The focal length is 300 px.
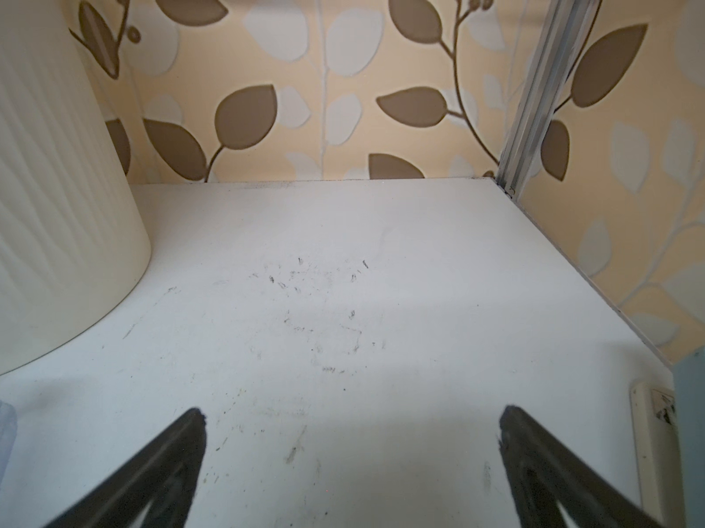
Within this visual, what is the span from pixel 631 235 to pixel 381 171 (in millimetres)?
333

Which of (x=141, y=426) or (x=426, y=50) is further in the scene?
(x=426, y=50)

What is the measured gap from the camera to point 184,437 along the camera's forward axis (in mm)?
85

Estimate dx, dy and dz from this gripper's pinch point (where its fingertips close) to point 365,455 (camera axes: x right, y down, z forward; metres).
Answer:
(0.008, 0.063, 0.090)

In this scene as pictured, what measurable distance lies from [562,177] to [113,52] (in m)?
0.636

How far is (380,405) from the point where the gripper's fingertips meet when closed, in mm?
123

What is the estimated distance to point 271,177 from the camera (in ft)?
1.628

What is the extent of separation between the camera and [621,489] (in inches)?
6.83

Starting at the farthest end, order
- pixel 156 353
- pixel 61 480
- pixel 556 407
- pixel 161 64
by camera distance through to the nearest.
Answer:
pixel 161 64, pixel 156 353, pixel 556 407, pixel 61 480

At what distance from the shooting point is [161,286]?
11.52 inches

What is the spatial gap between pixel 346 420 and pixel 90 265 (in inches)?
9.29

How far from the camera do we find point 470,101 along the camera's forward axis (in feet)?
1.459

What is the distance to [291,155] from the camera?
1.567 feet

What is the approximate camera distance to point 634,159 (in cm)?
31.8

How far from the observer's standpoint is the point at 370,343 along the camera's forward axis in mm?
246

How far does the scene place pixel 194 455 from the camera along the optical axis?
9.1cm

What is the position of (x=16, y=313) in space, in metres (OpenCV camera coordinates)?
(-0.235, 0.032, 0.209)

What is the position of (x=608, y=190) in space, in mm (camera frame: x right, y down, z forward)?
(306, -83, 350)

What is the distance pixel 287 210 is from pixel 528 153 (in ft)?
1.277

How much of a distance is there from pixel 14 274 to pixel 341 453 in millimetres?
244

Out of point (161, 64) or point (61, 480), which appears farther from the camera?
point (161, 64)

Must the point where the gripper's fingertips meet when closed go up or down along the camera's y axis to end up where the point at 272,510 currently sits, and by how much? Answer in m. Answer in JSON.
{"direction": "down", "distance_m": 0.079}

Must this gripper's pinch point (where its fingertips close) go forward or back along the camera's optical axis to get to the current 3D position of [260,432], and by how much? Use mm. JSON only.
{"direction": "forward", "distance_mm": 99}

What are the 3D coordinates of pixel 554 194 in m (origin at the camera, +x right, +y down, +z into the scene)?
(0.300, -0.097, 0.435)

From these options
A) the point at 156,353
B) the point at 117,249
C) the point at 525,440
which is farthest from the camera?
the point at 117,249

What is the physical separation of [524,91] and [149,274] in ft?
1.802
